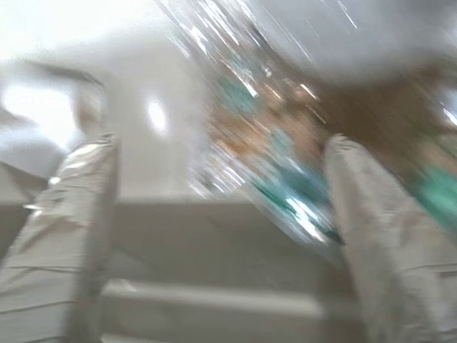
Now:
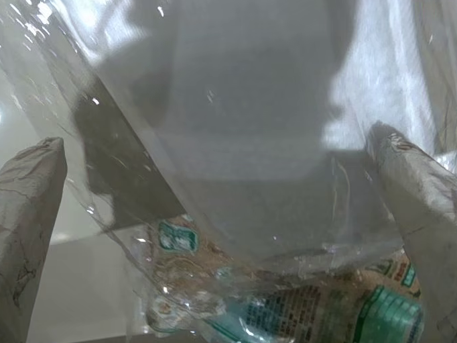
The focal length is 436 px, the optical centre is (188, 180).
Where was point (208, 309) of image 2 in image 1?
[265, 178]
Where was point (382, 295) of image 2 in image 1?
[434, 175]
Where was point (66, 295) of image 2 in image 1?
[133, 153]
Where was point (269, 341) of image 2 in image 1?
[314, 210]
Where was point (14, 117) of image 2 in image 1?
out of view
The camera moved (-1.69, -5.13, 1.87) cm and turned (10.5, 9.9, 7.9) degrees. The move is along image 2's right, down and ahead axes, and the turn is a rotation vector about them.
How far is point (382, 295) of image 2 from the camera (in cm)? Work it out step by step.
In image 1: (434, 175)
Lens distortion: small
With the camera's turn undone = (434, 175) rotated by (-10.5, -9.9, -7.9) degrees = (347, 226)
Shift in y = 226 - 295 = -69 px
Pixels from centre = 226 - 180 = 46 px
Depth = (focal length × move down - pixels from centre × move ahead) / shift = (436 × (-5.13) - 46 × 1.87) / (-69) = (-2236.68 - 86.02) / (-69) = -2322.7 / (-69) = 33.7 cm
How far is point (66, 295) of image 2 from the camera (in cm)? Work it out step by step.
In image 1: (133, 153)
Lens distortion: small
With the camera's turn undone = (133, 153) rotated by (-10.5, -9.9, -7.9) degrees = (56, 247)
Shift in y = 247 - 295 = -48 px
Pixels from centre = 247 - 180 = 67 px
Depth = (focal length × move down - pixels from centre × move ahead) / shift = (436 × (-5.13) - 67 × 1.87) / (-48) = (-2236.68 - 125.29) / (-48) = -2361.97 / (-48) = 49.2 cm
